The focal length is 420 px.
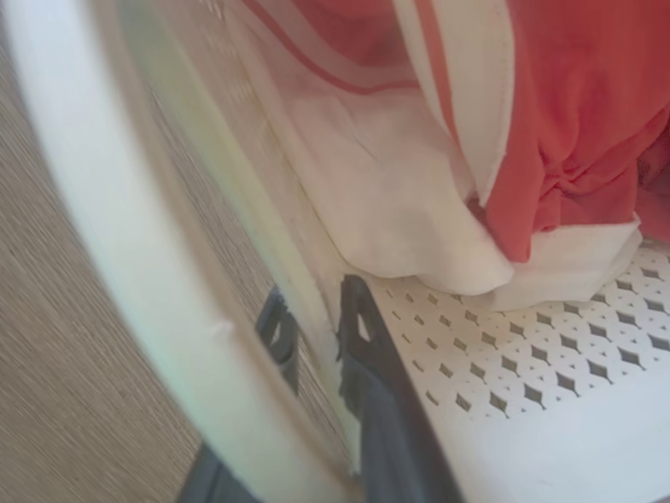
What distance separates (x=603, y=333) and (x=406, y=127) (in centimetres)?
10.9

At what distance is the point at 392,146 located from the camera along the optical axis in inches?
5.53

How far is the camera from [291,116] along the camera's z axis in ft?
0.474

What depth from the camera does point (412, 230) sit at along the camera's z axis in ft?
0.467

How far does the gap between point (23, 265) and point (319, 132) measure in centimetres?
21.7

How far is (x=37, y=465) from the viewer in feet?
1.003

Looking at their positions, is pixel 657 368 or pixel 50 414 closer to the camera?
pixel 657 368

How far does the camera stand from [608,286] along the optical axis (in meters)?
0.168

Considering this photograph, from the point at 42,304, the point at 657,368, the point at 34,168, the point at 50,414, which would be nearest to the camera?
the point at 657,368

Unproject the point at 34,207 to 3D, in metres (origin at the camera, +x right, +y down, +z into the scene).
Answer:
(-0.174, -0.025, 0.237)

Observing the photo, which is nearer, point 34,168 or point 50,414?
point 34,168

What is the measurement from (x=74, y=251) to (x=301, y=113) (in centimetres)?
18.6

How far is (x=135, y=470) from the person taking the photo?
0.320 m

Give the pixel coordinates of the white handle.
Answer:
(131, 241)

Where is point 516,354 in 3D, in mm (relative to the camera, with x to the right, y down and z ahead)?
(68, 38, 156)

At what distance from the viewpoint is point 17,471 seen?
0.306 m

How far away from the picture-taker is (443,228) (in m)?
0.134

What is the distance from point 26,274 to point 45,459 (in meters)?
0.151
